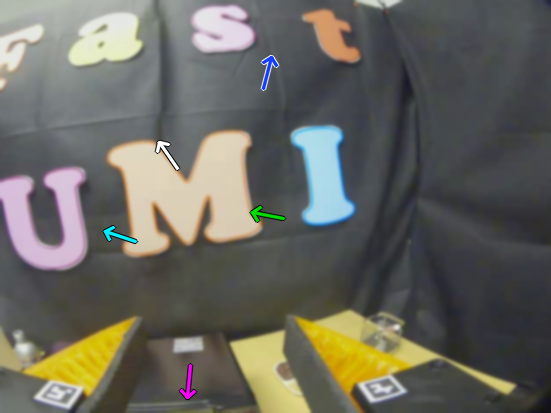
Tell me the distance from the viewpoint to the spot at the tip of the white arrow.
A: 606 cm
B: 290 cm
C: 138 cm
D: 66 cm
D

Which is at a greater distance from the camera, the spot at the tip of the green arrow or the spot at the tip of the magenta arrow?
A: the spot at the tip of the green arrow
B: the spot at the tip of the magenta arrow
A

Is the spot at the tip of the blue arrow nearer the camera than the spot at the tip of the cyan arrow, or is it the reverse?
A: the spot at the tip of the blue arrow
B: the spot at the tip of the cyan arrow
B

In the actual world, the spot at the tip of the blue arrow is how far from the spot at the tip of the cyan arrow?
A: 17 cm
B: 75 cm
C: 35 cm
B

